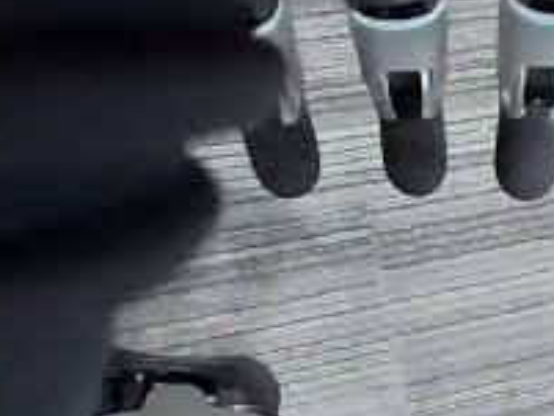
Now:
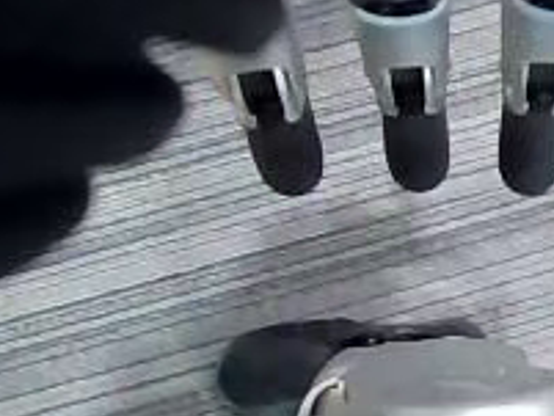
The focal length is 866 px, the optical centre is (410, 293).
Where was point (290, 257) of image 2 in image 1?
hidden
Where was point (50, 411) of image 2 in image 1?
out of view
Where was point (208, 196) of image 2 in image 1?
out of view
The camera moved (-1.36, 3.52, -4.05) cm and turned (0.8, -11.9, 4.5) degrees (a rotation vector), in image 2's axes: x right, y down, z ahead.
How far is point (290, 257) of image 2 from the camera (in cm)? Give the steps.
Match in image 1: hidden, so can't triangulate
Depth ≈ 59.9 cm
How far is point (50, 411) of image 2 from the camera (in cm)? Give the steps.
Match in image 1: out of view, so can't triangulate
Depth ≈ 60.8 cm
